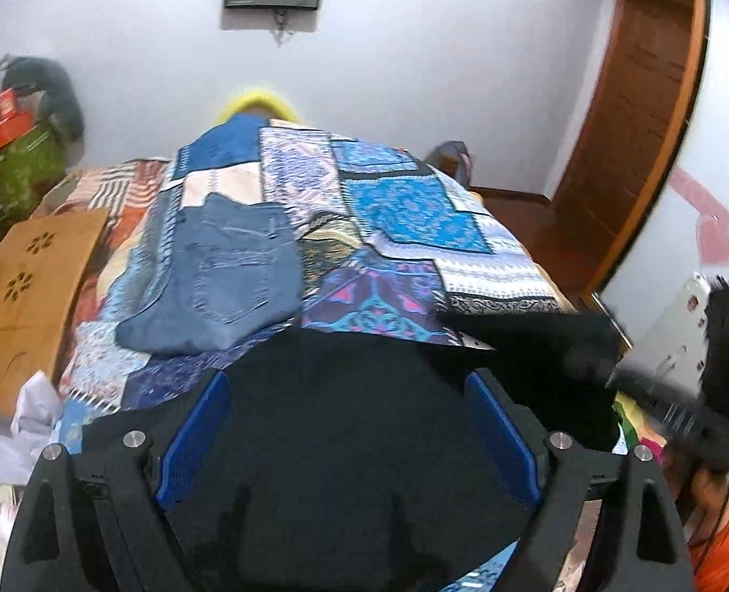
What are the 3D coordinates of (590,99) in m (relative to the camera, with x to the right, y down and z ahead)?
(1.620, -1.353, 1.569)

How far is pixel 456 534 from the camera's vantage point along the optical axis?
0.575ft

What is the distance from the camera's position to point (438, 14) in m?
1.103

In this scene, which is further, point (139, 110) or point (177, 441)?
point (139, 110)

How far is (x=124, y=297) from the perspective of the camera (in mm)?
357

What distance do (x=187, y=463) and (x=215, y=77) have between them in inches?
59.85

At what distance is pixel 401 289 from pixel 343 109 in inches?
51.72

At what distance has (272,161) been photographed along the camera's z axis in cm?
62.4

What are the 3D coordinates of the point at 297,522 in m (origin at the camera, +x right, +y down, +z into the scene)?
(-0.043, 0.152, 0.176)

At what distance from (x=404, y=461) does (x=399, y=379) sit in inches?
3.06

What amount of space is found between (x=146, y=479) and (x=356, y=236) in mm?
465

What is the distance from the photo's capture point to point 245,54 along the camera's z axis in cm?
103.9

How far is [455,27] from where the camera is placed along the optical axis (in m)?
1.170

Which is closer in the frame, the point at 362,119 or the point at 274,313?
the point at 274,313

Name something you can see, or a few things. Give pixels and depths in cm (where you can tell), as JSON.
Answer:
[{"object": "wooden door", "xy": [648, 101]}, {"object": "bed", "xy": [398, 207], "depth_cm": 59.1}]

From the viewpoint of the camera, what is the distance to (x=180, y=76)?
99.4cm

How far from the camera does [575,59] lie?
55.02 inches

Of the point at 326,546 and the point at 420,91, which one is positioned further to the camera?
the point at 420,91
